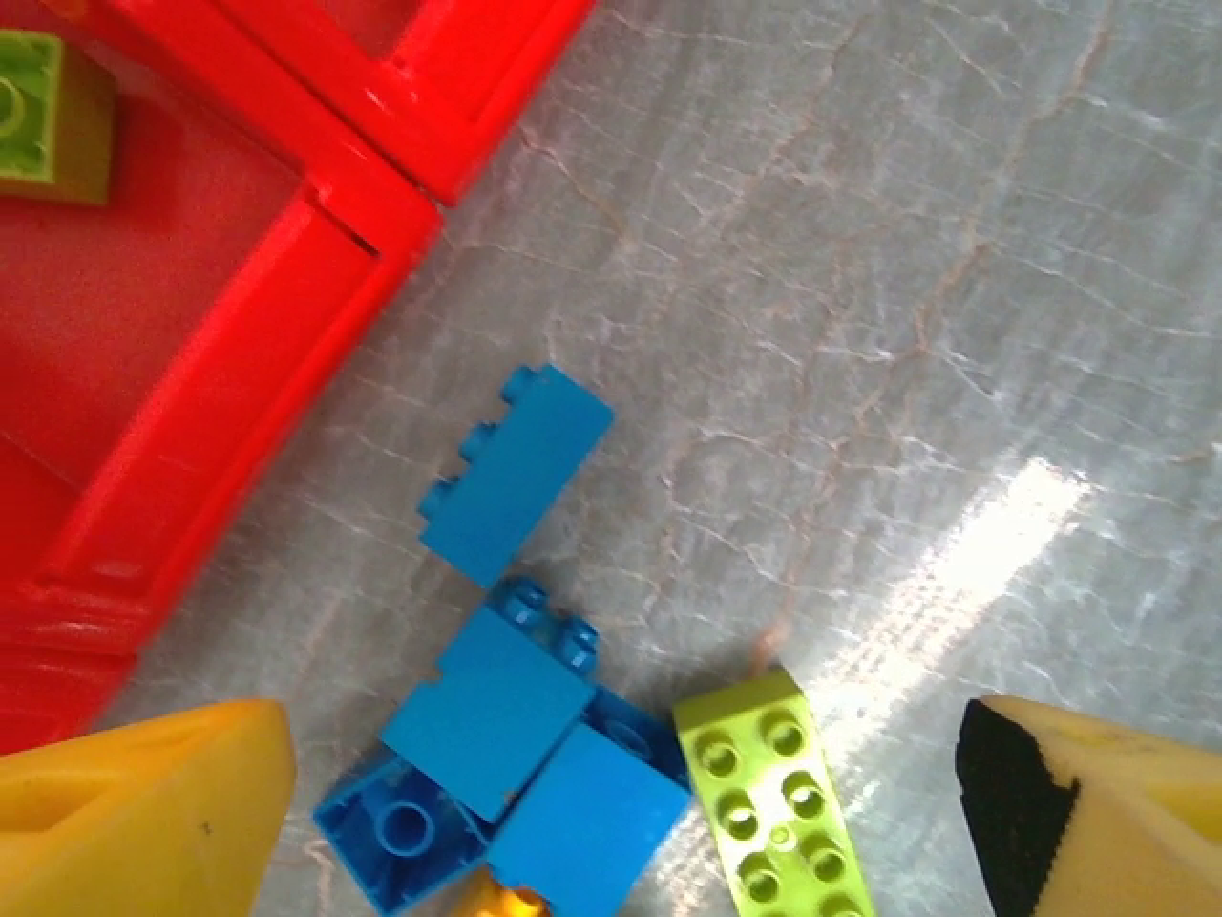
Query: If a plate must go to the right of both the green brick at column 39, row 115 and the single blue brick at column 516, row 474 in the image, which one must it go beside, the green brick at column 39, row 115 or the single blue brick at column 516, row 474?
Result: the single blue brick
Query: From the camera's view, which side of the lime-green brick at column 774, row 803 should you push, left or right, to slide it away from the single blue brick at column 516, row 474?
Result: left
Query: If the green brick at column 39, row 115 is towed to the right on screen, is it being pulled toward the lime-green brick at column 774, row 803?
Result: yes
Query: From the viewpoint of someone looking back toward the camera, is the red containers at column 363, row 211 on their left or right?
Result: right
